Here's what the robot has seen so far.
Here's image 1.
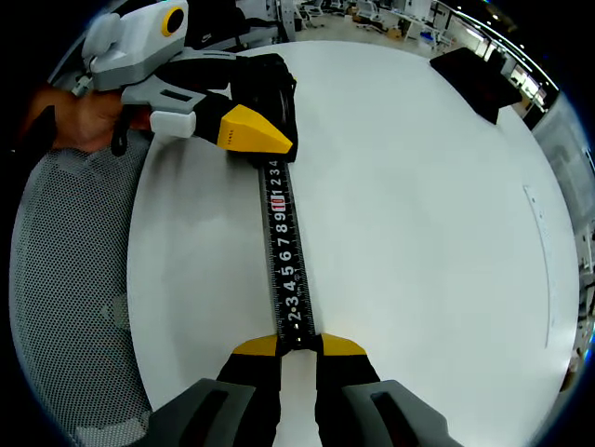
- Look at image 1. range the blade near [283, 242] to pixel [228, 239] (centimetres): 5.0
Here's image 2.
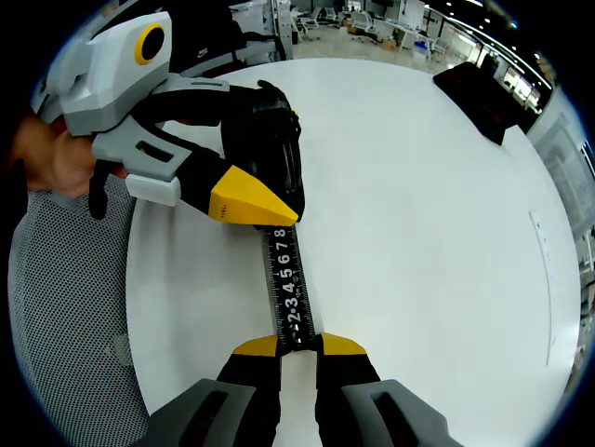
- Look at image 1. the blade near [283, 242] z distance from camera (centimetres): 12.2
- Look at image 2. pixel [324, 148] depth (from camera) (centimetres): 18.2
